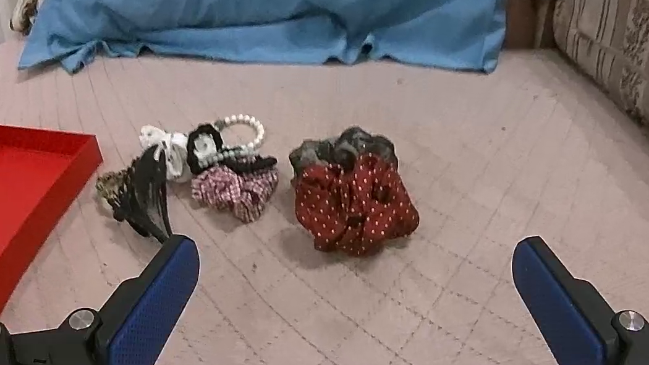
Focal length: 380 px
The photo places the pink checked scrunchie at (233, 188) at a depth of 30.1 centimetres.
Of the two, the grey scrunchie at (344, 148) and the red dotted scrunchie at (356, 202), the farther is the grey scrunchie.
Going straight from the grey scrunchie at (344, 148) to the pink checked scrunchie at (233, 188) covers 10.0 centimetres.
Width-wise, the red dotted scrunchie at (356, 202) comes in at 8.5 centimetres.
